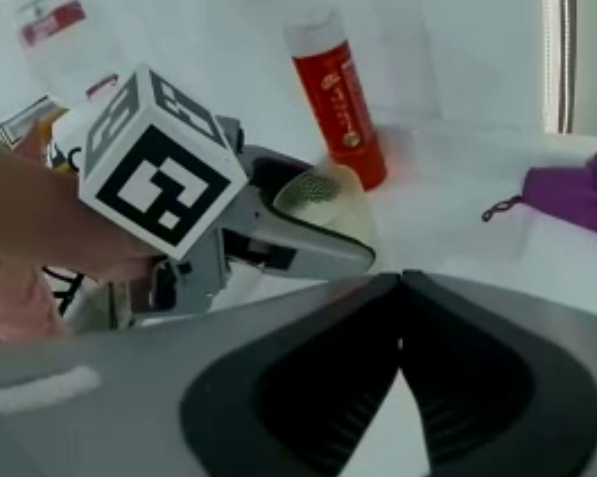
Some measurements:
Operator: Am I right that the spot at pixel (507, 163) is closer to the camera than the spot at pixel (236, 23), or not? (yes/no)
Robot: Yes
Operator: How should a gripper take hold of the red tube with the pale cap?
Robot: Grasp it gently around its middle.
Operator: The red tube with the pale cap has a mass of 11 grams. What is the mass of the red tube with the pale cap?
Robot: The red tube with the pale cap has a mass of 11 grams.
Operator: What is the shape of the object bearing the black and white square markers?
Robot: It is shaped like a cube.
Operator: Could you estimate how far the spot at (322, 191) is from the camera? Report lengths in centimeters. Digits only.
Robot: 30.3
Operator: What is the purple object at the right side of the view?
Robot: It appears to be a small purple fabric item, possibly a pouch, with a dark cord loop at its end.
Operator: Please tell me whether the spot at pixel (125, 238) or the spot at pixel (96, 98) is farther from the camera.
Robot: spot at pixel (96, 98)
